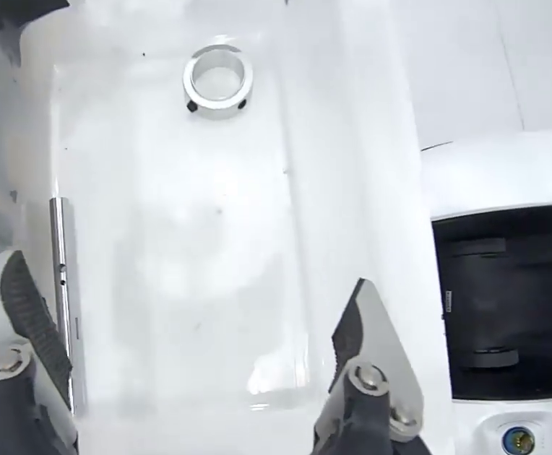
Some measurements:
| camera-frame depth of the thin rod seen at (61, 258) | 0.211 meters. |
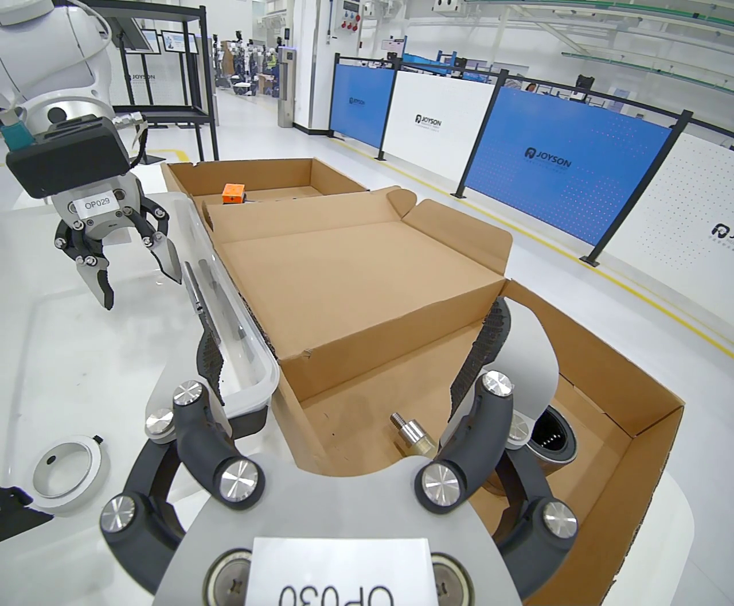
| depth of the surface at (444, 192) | 2.912 meters. |
